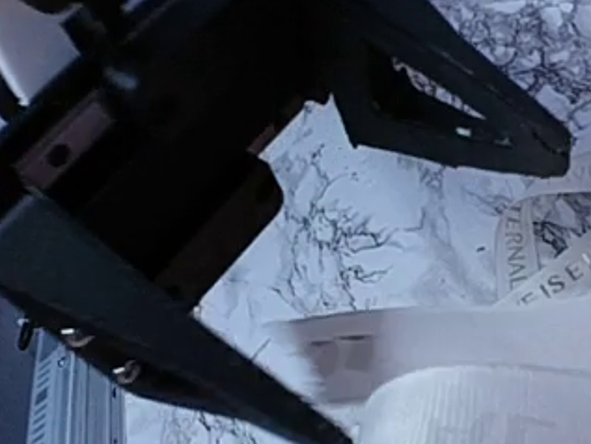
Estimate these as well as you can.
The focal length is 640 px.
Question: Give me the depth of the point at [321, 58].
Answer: ~6.8 inches

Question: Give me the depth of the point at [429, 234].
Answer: ~15.2 inches

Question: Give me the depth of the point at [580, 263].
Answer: ~12.0 inches

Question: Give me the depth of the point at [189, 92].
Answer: ~5.7 inches

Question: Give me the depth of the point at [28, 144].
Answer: ~5.5 inches

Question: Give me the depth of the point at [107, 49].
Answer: ~5.7 inches

